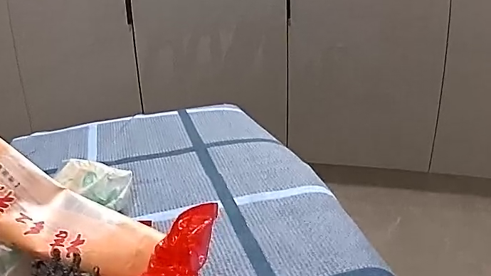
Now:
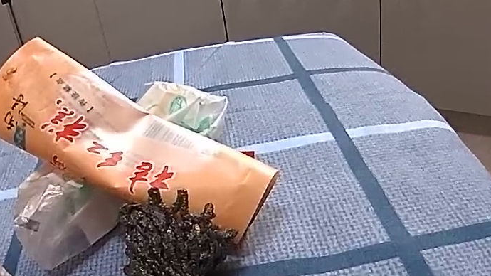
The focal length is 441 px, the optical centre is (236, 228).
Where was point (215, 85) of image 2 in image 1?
[123, 158]
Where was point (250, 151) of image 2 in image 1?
[148, 220]
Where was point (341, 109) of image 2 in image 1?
[231, 179]
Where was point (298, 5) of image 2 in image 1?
[209, 70]
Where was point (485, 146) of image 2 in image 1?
[389, 198]
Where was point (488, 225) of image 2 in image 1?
[351, 274]
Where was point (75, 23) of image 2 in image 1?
out of view
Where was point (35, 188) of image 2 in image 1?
out of view
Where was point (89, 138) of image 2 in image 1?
[17, 210]
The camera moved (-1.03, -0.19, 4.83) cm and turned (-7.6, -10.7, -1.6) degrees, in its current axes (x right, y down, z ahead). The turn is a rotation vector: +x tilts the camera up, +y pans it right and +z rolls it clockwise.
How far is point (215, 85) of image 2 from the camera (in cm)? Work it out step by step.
Match in image 1: (123, 158)
Lens distortion: too large to triangulate
Depth ≈ 36.2 cm
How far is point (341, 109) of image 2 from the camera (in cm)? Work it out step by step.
Match in image 1: (231, 179)
Lens distortion: too large to triangulate
Depth ≈ 30.0 cm
